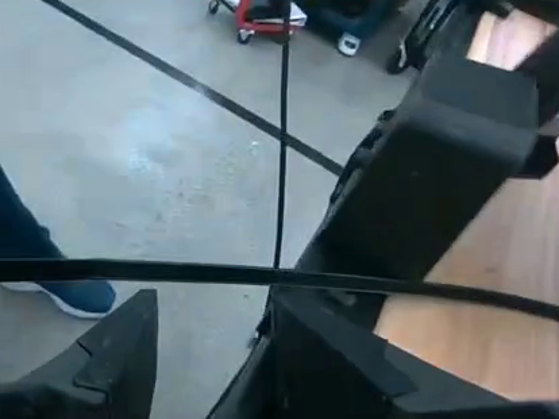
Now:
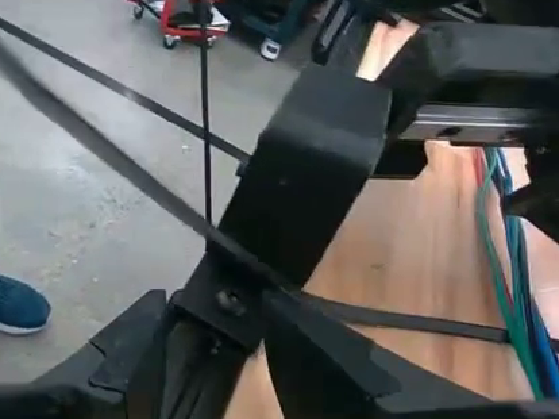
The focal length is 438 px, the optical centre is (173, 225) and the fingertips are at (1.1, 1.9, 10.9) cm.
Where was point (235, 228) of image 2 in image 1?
[353, 220]
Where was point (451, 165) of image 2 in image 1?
out of view
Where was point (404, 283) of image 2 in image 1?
[522, 286]
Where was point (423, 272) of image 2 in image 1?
[544, 276]
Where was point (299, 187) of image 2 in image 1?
[430, 179]
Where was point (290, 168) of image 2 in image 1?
[425, 158]
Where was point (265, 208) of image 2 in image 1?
[388, 201]
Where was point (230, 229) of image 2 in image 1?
[346, 221]
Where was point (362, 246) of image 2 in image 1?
[474, 251]
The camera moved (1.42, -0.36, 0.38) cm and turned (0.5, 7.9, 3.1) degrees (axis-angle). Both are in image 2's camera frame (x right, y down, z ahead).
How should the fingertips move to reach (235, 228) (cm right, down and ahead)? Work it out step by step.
Same point in image 1: (353, 220)
Lens distortion: small
With the camera's turn undone = (353, 220) rotated by (-0.5, -7.9, -3.1) degrees = (285, 216)
Shift in x = 285 − 235 = 50 px
Pixels from centre = 285 − 173 = 112 px
Depth = (focal length × move right − pixels from centre × move ahead) ÷ shift = (438 × 1.42 − 112 × 0.38) ÷ 50 = (621.96 − 42.56) ÷ 50 = 579.4 ÷ 50 = 11.6 cm
Right of the camera = (x − centre x) × depth ÷ focal length = (235 − 173) × 11.6 ÷ 438 = 1.6 cm
Down from the camera = (y − centre y) × depth ÷ focal length = (228 − 225) × 11.6 ÷ 438 = 0.1 cm
From the fingertips = (right, down, depth) − fingertips = (1.6, 0.1, 11.6) − (1.1, 1.9, 10.9) = (0.5, -1.8, 0.7) cm
If I closed now, would that point be between the fingertips? maybe
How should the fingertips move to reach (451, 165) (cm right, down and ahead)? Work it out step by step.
Same point in image 1: out of view, so can't triangulate
Depth by eye ≈ 23.0 cm
Right of the camera ≈ 14.8 cm
Down from the camera ≈ -3.2 cm
From the fingertips = (right, down, depth) − fingertips = (14.8, -3.2, 23.0) − (1.1, 1.9, 10.9) = (13.7, -5.1, 12.1) cm
If I closed now, would that point be between the fingertips? no
